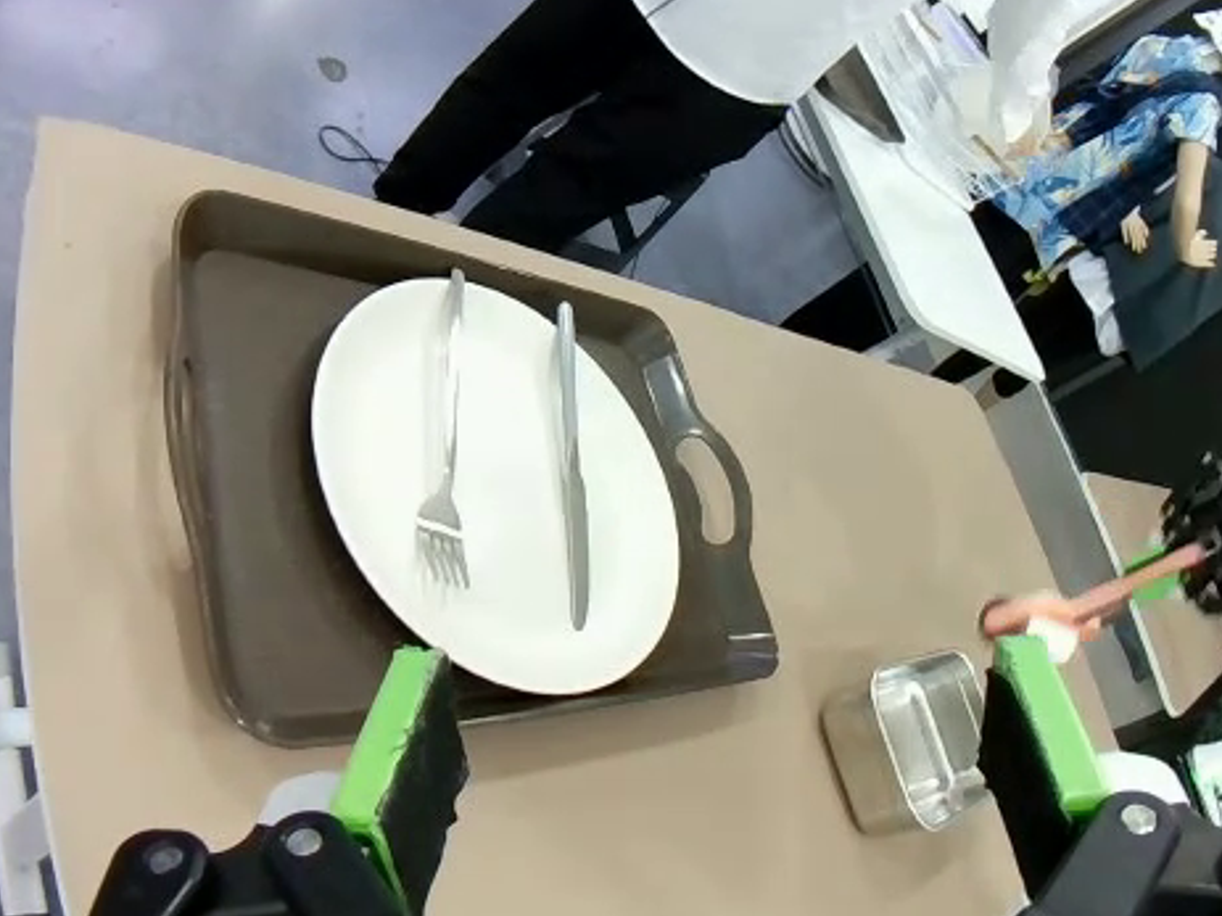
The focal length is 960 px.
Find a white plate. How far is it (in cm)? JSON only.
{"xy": [502, 626], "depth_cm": 48.4}
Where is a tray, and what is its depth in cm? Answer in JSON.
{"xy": [267, 275], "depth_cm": 48.3}
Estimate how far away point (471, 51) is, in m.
2.079
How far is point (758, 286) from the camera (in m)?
2.707
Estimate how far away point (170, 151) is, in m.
0.464
